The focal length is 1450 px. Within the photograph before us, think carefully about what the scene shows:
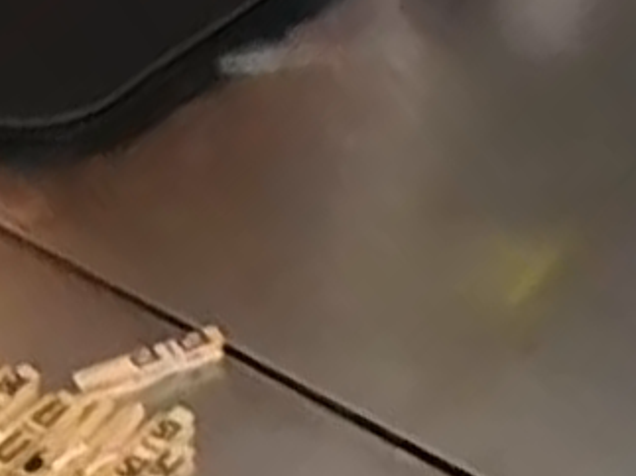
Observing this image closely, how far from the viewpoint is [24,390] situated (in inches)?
26.31

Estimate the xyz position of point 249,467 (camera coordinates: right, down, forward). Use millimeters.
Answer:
(-30, 102, 649)

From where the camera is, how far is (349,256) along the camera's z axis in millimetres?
1100

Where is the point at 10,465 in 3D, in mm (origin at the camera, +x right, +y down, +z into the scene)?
(-133, 98, 639)

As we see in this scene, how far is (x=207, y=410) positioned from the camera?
2.195 feet

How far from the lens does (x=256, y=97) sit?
3.506 ft

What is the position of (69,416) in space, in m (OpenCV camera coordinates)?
(-0.111, 0.079, 0.656)

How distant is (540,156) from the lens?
3.754 feet

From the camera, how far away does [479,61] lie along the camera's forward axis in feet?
3.609

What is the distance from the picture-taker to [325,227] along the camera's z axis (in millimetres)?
1093

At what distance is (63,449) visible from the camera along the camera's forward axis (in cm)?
64.4

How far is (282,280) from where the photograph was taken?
43.30 inches
